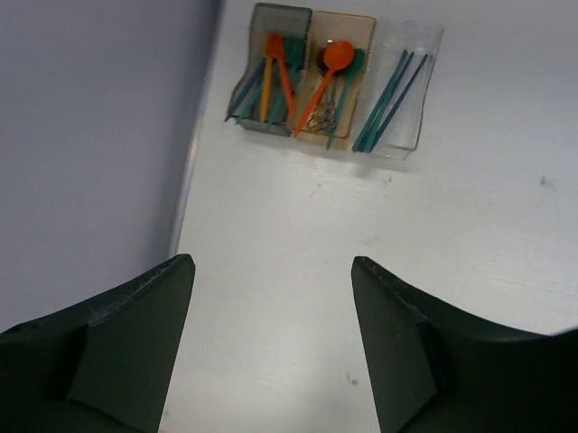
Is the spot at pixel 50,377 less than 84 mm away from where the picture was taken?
Yep.
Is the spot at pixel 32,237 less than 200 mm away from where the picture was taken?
Nope.
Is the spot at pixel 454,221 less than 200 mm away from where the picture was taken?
Nope.
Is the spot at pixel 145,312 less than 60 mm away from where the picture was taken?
Nope.
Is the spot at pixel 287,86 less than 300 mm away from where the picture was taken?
Nope.
